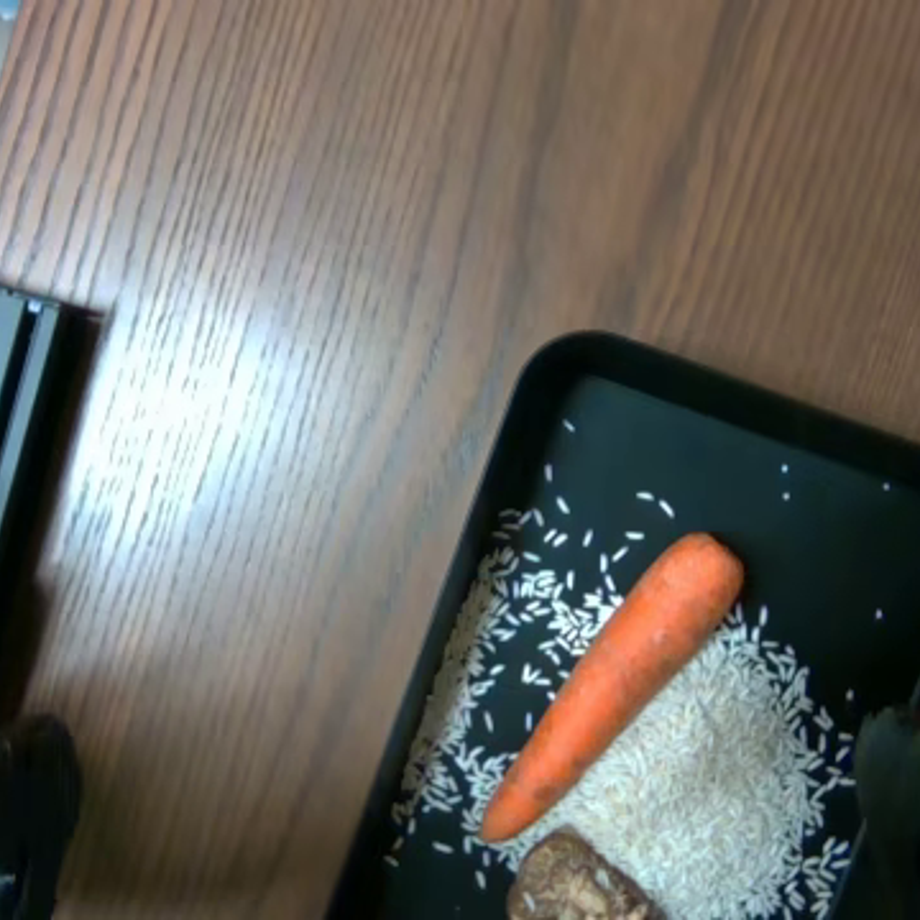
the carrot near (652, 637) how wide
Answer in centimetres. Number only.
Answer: 2.6
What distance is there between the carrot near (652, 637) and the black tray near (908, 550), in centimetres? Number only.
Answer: 10.2
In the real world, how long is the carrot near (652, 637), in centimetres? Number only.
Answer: 13.4
